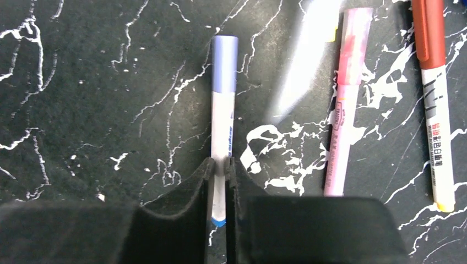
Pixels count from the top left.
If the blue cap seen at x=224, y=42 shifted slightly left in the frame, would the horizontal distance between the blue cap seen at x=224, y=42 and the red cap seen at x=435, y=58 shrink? no
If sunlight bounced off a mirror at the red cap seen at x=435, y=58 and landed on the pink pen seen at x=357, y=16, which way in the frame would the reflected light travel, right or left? left
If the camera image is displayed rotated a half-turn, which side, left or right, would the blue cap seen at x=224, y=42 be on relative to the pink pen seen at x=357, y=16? right
